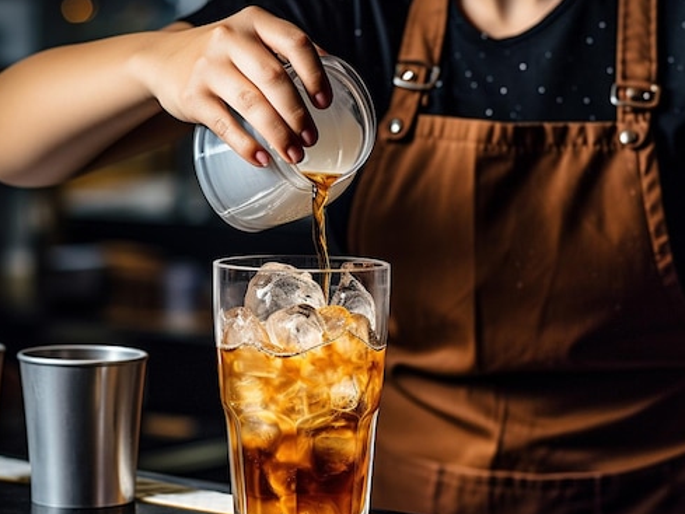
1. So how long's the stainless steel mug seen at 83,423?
About 0.3 feet, I think.
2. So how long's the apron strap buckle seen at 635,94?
About 0.1 feet, I think.
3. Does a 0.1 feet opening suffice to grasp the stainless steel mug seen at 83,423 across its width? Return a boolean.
false
